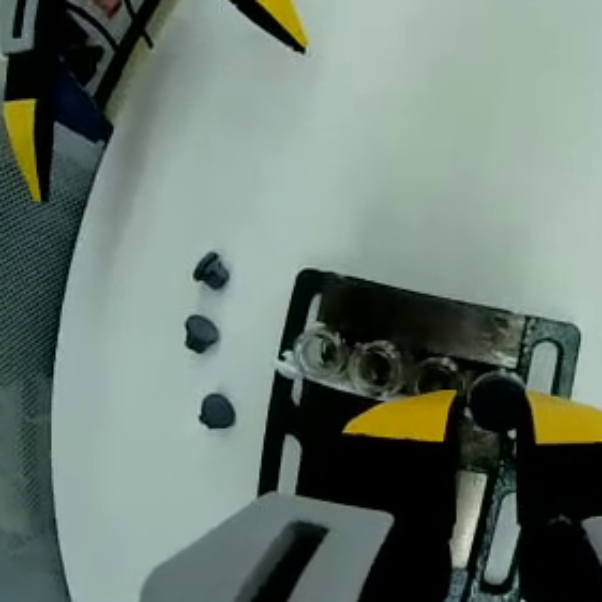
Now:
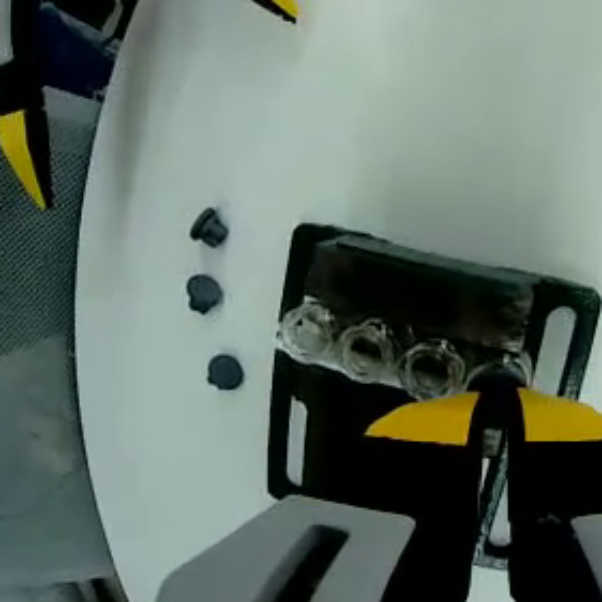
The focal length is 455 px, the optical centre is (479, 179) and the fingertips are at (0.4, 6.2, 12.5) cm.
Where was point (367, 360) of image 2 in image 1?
[377, 375]
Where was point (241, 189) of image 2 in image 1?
[240, 233]
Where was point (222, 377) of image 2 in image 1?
[214, 416]
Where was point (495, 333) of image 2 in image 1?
[494, 350]
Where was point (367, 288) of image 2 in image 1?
[375, 312]
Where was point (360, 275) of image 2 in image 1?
[364, 301]
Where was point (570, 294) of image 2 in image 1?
[552, 329]
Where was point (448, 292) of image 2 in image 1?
[450, 314]
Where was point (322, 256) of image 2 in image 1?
[328, 288]
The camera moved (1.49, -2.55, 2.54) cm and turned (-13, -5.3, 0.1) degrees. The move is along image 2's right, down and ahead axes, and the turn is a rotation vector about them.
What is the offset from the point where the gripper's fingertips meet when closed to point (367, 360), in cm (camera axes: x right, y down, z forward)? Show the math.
Same point in image 1: (377, 375)
Lens distortion: large, but it has little effect on this depth
Without the rotation = (377, 375) rotated by (13, 5.3, -0.1) degrees = (426, 260)
Parallax in y = 260 − 360 = -100 px
Pixels from centre = 260 − 179 = 81 px
Depth = (focal length × move down − pixels from centre × move ahead) / parallax = (455 × (-2.55) − 81 × 2.54) / (-100) = (-1160.25 − 205.74) / (-100) = -1365.99 / (-100) = 13.7 cm
Right of the camera ≈ -3.6 cm
Down from the camera ≈ 5.9 cm
Offset = (right, down, depth) − fingertips = (-3.6, 5.9, 13.7) − (0.4, 6.2, 12.5) = (-4.0, -0.3, 1.2) cm
Between the fingers? maybe
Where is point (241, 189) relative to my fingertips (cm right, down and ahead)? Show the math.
Same point in image 1: (240, 233)
Lens distortion: too large to triangulate
Depth by eye ≈ 20.7 cm
Right of the camera ≈ -12.0 cm
Down from the camera ≈ 0.5 cm
Offset = (right, down, depth) − fingertips = (-12.0, 0.5, 20.7) − (0.4, 6.2, 12.5) = (-12.4, -5.7, 8.2) cm
Between the fingers? no
